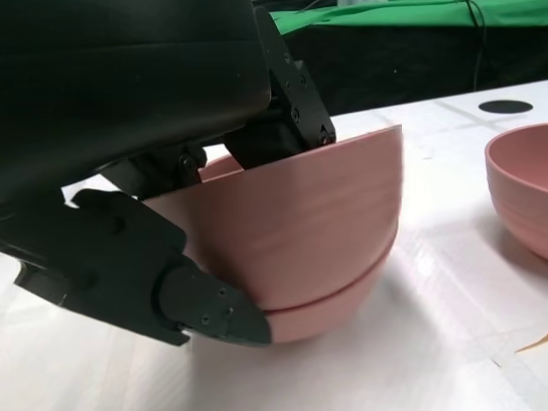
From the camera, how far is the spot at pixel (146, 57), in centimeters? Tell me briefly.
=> The spot at pixel (146, 57) sits 7 cm from the camera.
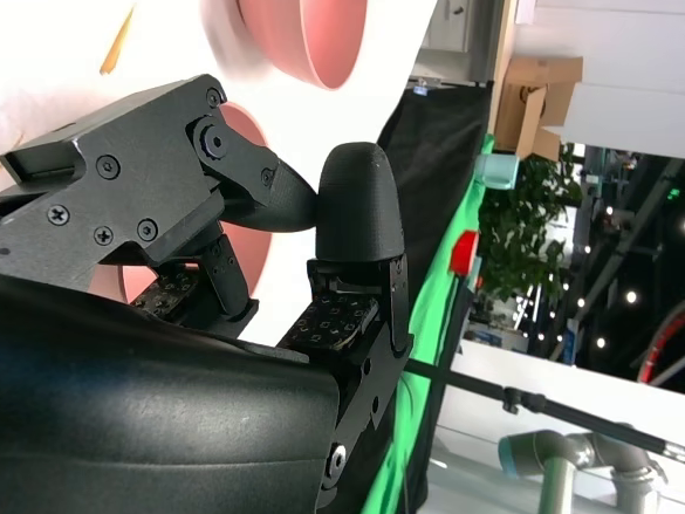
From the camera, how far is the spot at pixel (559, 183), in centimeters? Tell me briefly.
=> The spot at pixel (559, 183) sits 399 cm from the camera.
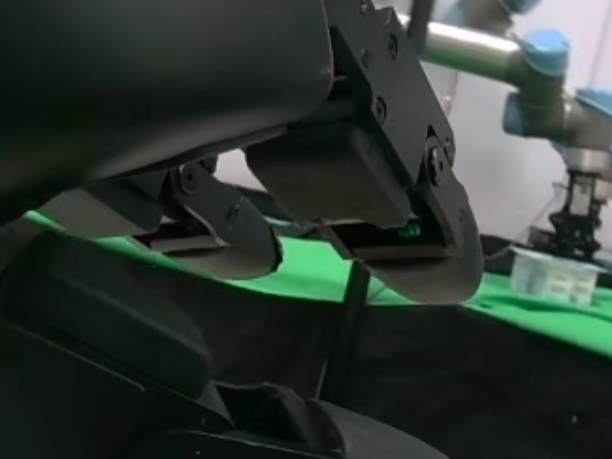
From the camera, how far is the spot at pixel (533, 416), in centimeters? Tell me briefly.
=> The spot at pixel (533, 416) sits 84 cm from the camera.
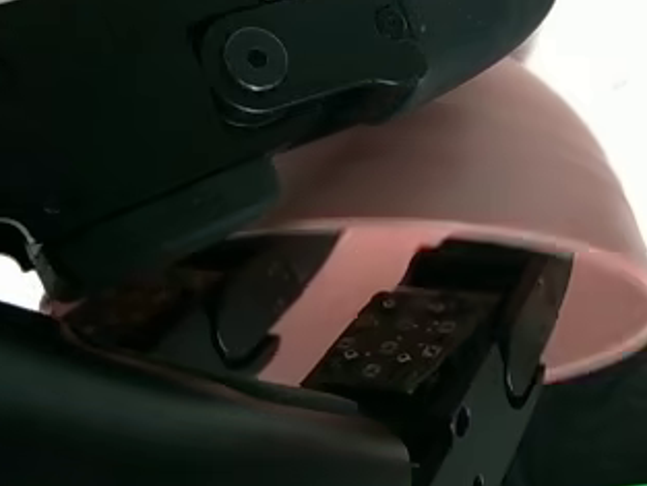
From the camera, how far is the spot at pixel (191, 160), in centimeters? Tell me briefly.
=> The spot at pixel (191, 160) sits 9 cm from the camera.
